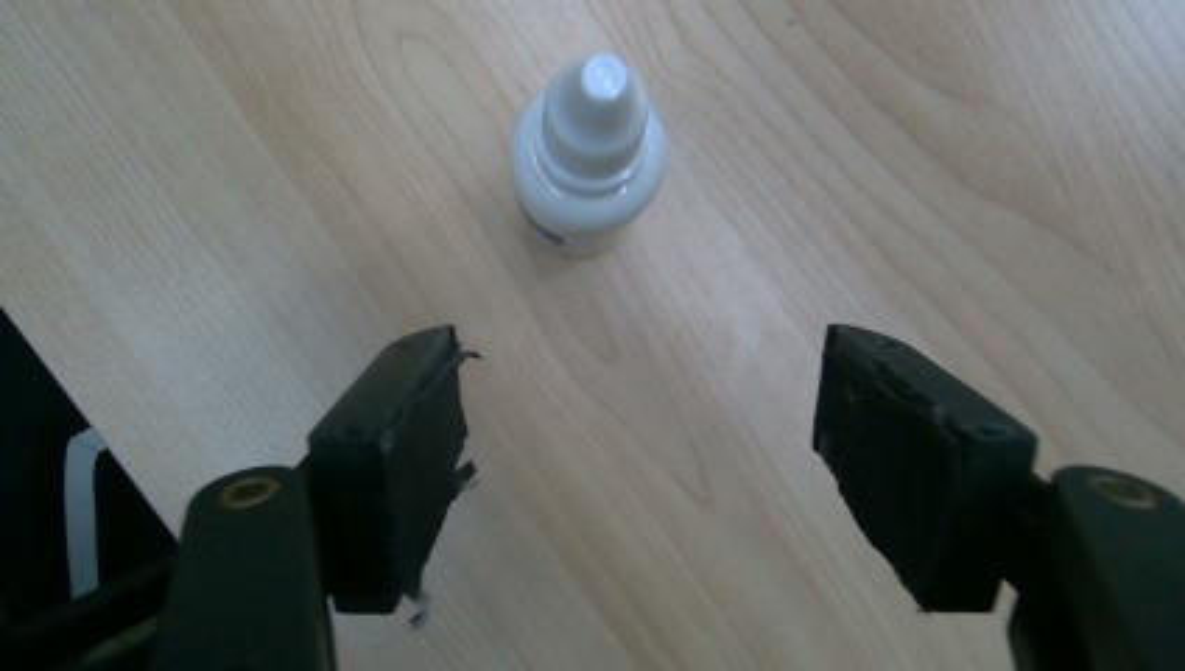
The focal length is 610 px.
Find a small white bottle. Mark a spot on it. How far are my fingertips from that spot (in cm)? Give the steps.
Where the fingertips would meet: at (639, 370), depth ≈ 11.2 cm
Small white bottle: at (591, 141), depth ≈ 9.1 cm
Ahead = object depth − fingertip depth = 9.1 − 11.2 = -2.1 cm
Right of the fingertips ≈ -0.9 cm
Down from the fingertips ≈ -3.5 cm
Straight-line distance = √(ahead² + right² + down²) = √((-2.1)² + (-0.9)² + (-3.5)²) = 4.2 cm
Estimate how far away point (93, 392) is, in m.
0.158
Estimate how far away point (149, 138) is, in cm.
15.7
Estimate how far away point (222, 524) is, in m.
0.062
